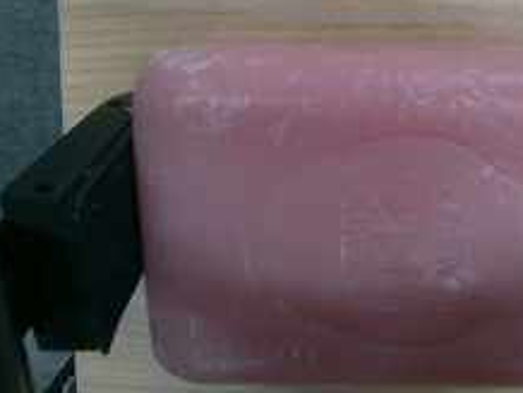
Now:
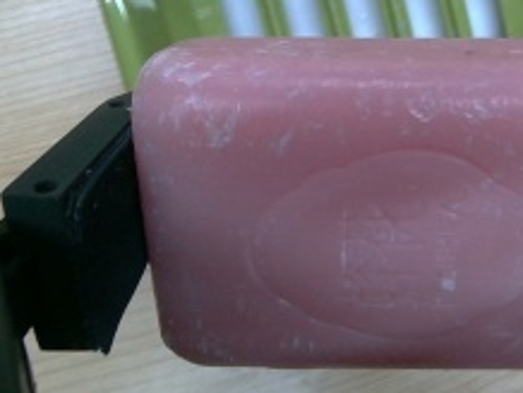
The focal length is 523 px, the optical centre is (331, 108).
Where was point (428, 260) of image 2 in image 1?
moved
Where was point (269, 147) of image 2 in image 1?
moved
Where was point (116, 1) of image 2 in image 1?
out of view
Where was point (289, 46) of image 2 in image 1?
moved
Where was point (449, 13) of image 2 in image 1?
out of view
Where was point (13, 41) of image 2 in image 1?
out of view
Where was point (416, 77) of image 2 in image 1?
moved
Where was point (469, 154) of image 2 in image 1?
moved
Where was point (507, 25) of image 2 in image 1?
out of view
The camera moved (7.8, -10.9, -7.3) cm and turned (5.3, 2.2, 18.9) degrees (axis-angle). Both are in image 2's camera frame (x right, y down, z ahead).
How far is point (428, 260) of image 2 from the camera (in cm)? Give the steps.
In image 1: it moved, so can't triangulate
Estimated depth: about 7.7 cm
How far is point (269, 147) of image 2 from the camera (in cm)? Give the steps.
In image 1: it moved, so can't triangulate
Estimated depth: about 7.2 cm
